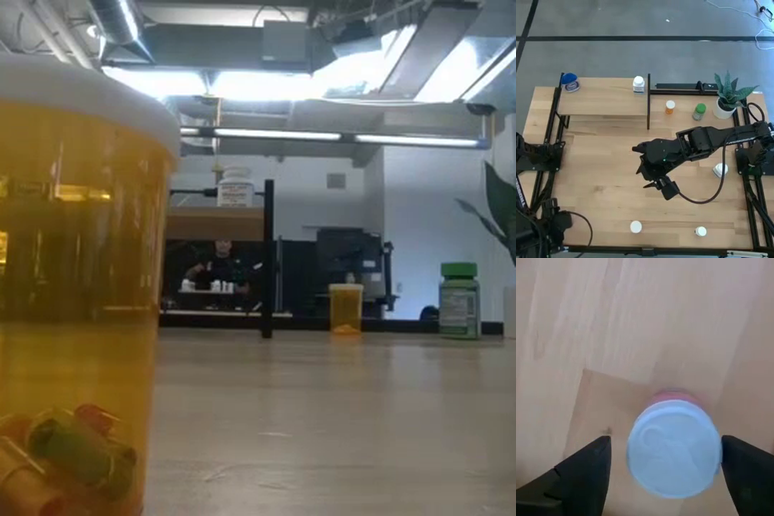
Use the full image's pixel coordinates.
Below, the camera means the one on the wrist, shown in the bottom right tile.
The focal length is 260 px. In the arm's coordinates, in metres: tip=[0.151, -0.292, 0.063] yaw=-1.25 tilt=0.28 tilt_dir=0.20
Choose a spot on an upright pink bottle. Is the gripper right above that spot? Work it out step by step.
Upright pink bottle: at (674, 448)
Spot straight below the gripper: (662, 448)
Offset right in the picture ≈ 0.003 m
Offset up in the picture ≈ 0.003 m
Picture right, in the arm's axes = (cos(yaw), sin(yaw)) = (cos(-1.25), sin(-1.25)) = (0.315, -0.949)
Picture up, in the arm's axes = (-sin(yaw), cos(yaw)) = (0.949, 0.315)
Move = offset right * picture right + offset up * picture up = 0.003 * (0.315, -0.949) + 0.003 * (0.949, 0.315) = (0.004, -0.002) m
New position = tip + move = (0.151, -0.292) + (0.004, -0.002) = (0.155, -0.294) m
Length of the move = sqrt(0.004^2 + (-0.002)^2) = 0.004 m
Lined up (within 0.02 m)? 0.004 < 0.02, so yes
